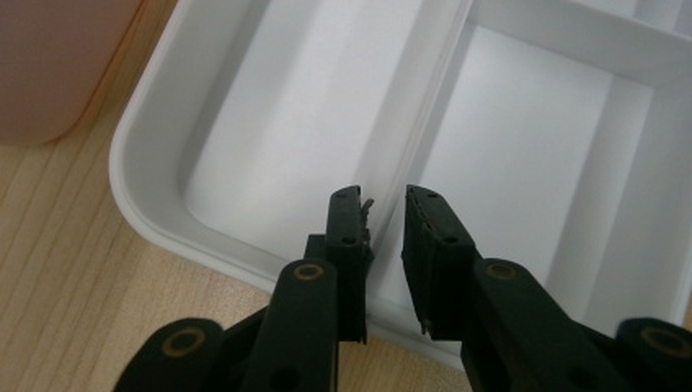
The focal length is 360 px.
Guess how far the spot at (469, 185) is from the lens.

122 millimeters

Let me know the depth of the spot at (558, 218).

120 millimeters

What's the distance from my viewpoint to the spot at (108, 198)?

125 millimeters

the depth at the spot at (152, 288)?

122 millimeters

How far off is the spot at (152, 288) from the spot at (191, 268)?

15 millimeters

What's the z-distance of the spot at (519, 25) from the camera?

123 millimeters

